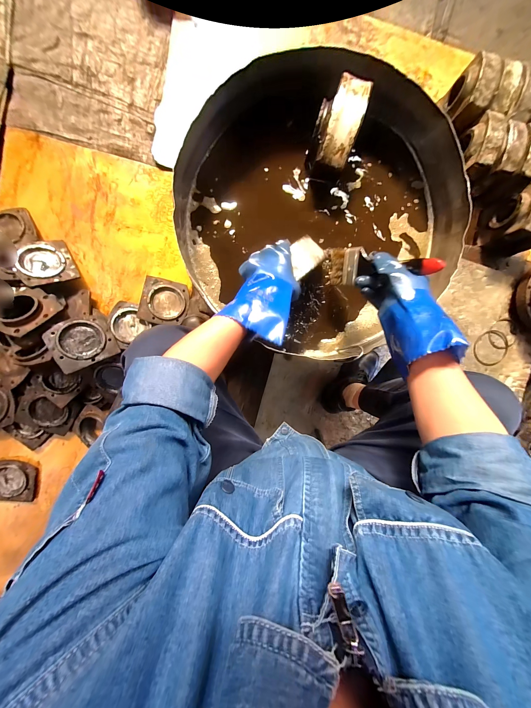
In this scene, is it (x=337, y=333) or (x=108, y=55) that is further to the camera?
(x=108, y=55)

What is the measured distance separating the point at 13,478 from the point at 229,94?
1551 mm

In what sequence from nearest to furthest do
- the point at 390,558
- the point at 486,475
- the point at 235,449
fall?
the point at 390,558 → the point at 486,475 → the point at 235,449

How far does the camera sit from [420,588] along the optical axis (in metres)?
0.172

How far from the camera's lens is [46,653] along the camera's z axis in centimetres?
11.6

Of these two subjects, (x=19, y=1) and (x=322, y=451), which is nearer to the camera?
(x=322, y=451)

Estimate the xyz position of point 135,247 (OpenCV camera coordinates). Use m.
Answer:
(-0.483, -0.394, 0.862)

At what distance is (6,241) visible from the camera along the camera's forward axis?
0.874 m

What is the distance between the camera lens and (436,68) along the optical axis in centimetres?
88.6

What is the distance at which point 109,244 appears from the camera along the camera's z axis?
34.33 inches

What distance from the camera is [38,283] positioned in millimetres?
818

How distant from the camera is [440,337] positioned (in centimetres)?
29.9

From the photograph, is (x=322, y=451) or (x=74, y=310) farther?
(x=74, y=310)

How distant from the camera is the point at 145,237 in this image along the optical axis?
0.857m

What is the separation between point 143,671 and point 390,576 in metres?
0.172

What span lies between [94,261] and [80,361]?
399 mm

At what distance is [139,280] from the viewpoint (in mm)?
865

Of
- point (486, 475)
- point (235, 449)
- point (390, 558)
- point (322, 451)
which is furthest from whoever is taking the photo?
point (235, 449)

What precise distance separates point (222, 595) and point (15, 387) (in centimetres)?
124.5

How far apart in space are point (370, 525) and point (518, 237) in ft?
3.650

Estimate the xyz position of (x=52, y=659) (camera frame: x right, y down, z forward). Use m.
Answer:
(-0.106, 0.152, 0.116)

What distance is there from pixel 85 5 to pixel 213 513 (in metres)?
1.601

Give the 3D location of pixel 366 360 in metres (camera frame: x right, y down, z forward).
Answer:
(0.359, 0.022, 0.827)
